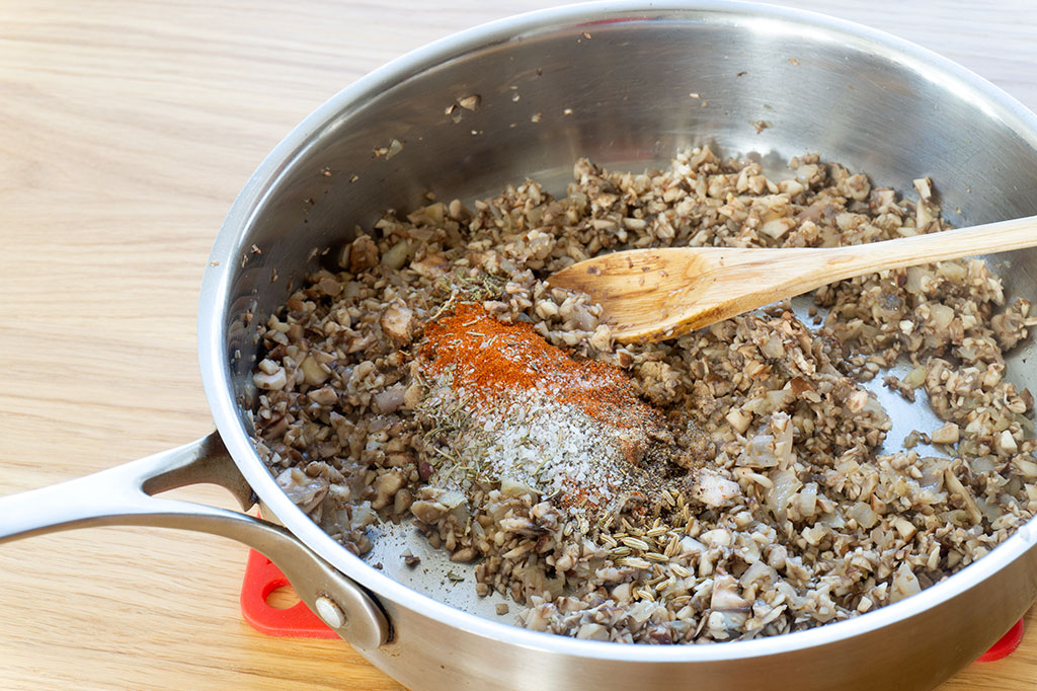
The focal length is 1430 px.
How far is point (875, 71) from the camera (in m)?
0.44
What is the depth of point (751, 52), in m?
0.46
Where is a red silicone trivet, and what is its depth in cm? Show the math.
Position in the image: (310, 624)
Endpoints: (242, 600), (1013, 649)
Size in pixels = sqrt((1013 - 242)^2 + (649 - 600)^2) = 773 px
Actual size ≈ 21.0 cm
Depth = focal length * actual size / size in pixels = 1430 * 21.0 / 773 = 38.8 cm
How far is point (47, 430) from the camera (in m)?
0.43
